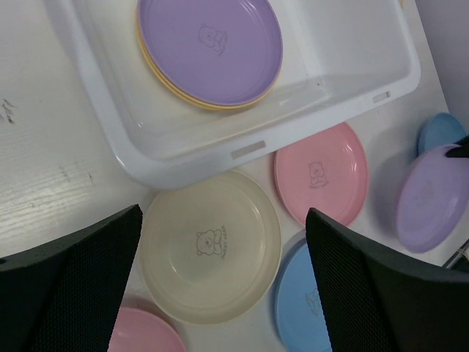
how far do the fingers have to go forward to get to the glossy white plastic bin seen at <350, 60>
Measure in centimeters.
Approx. 35.3 cm.
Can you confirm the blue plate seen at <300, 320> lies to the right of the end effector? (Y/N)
Y.
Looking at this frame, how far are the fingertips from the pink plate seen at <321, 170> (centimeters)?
The gap is 36.5 cm.
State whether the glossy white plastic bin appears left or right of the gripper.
Pretty sure it's right.
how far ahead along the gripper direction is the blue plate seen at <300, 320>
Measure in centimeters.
Estimated 2.8 cm.
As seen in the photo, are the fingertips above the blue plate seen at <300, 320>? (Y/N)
Y.
